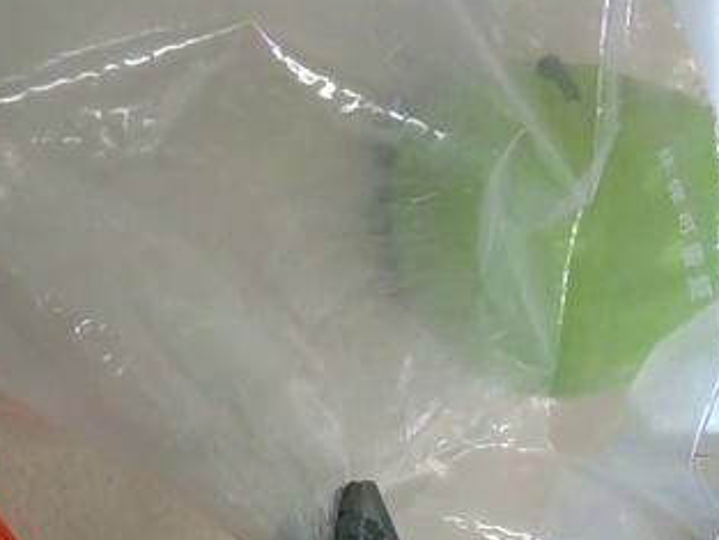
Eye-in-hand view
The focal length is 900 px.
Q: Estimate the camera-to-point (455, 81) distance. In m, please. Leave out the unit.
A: 0.221
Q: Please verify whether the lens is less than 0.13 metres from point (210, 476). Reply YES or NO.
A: NO
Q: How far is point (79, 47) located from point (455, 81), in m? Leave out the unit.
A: 0.093
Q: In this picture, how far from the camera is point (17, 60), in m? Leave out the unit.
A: 0.155
